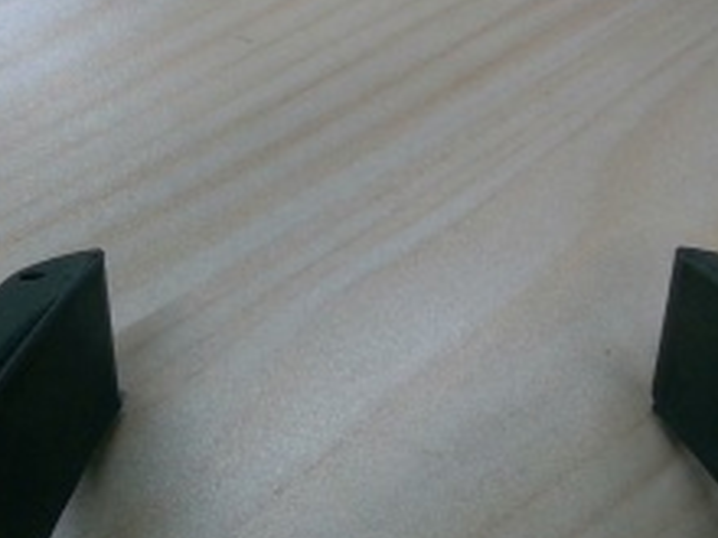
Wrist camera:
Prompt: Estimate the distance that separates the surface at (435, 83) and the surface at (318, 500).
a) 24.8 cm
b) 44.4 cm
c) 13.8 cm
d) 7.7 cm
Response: d

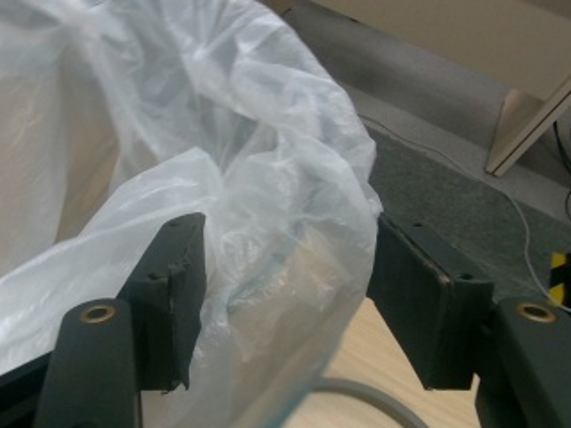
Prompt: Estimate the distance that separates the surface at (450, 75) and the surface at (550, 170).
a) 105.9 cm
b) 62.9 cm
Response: b

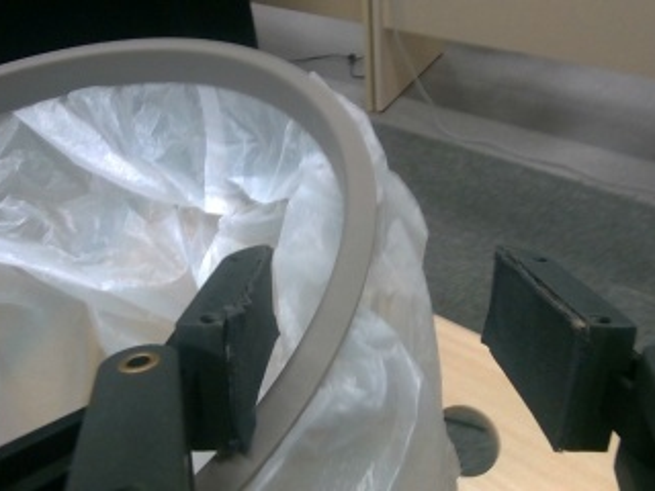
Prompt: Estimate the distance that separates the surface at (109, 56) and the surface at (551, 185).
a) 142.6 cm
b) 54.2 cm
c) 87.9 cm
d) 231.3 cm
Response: a

